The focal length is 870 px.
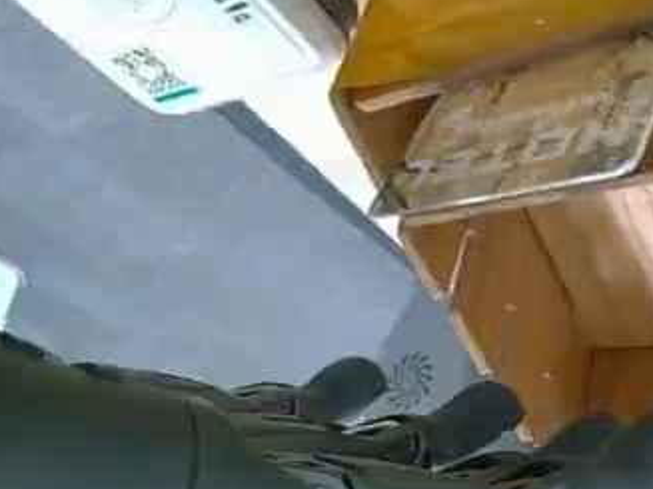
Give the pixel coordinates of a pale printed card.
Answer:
(542, 122)

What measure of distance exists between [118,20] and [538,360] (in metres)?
0.158

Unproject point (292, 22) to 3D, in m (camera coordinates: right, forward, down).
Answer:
(-0.008, 0.240, -0.061)

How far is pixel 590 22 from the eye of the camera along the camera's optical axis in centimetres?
15.4

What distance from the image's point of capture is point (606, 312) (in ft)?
0.830

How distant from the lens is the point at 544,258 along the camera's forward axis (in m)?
0.254

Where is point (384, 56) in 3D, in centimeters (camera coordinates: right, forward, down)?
(1.4, 19.4, -4.2)

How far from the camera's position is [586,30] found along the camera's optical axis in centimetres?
15.4

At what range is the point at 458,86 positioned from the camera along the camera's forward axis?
0.175m

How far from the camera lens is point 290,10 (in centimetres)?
23.8

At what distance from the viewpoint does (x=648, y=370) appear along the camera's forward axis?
0.813 ft

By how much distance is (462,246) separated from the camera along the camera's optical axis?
225mm
